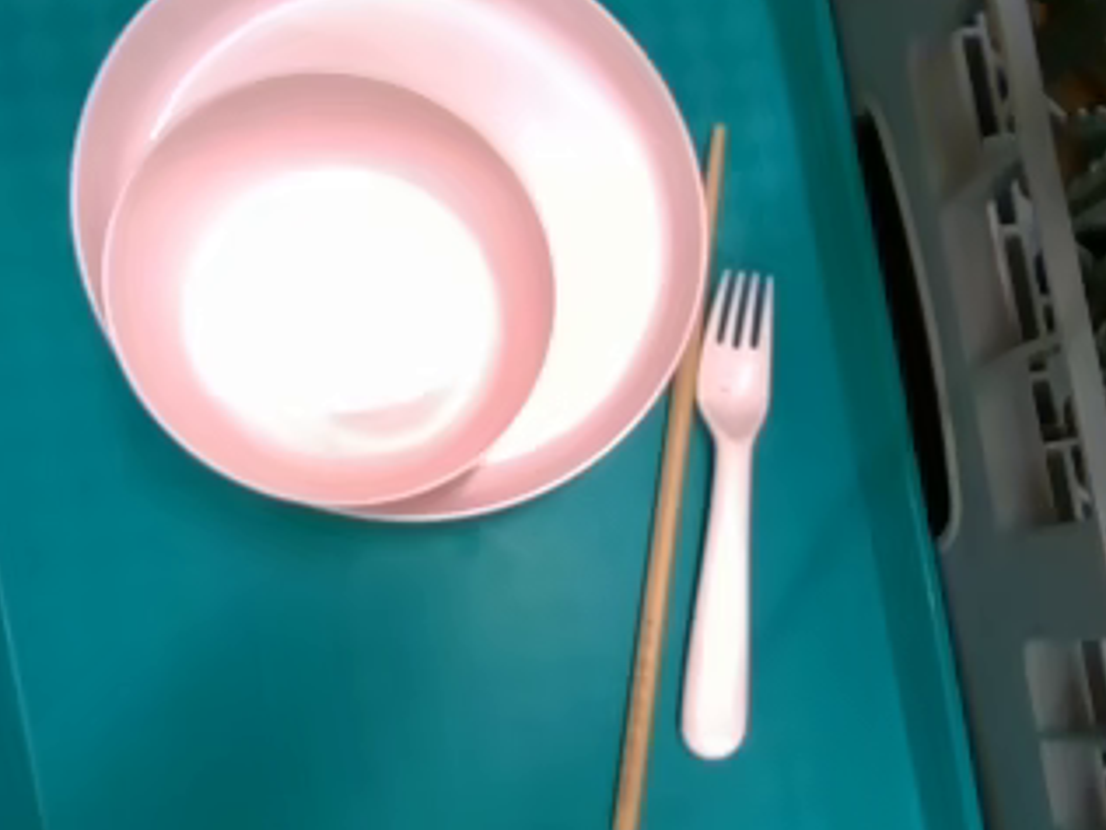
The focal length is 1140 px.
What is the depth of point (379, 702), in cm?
35.3
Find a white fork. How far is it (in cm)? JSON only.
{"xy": [740, 355], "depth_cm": 38.0}
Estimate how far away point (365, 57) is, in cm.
35.6
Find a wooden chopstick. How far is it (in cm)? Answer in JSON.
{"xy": [715, 162], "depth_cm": 38.7}
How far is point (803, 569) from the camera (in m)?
0.39
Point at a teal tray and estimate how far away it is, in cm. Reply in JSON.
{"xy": [288, 698], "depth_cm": 34.7}
